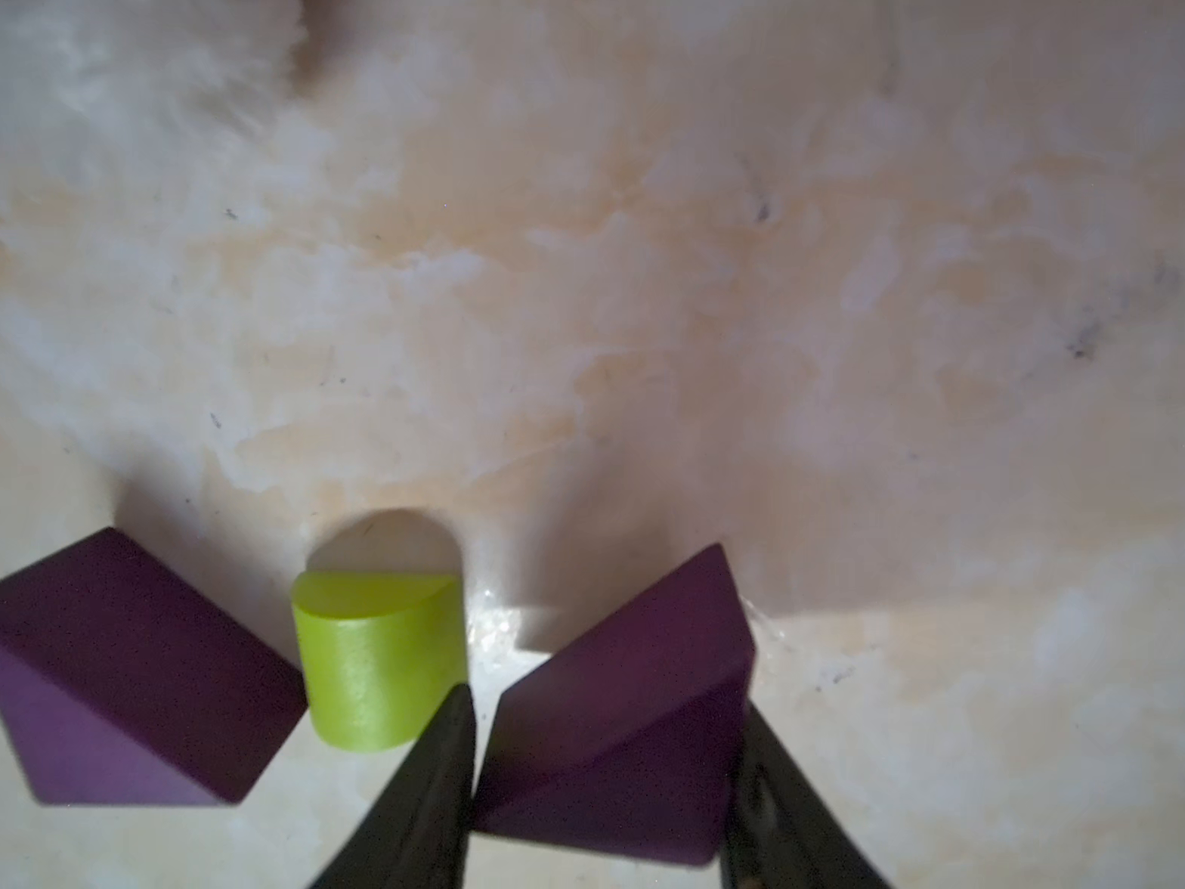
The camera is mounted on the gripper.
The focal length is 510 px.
How far should the jaws open to grab the lime-green stub at (379, 626)? [inches] 1.3
What is the Euclidean distance between the outer purple triangle at (621, 723) and the lime-green stub at (379, 626)? [inches] 1.9
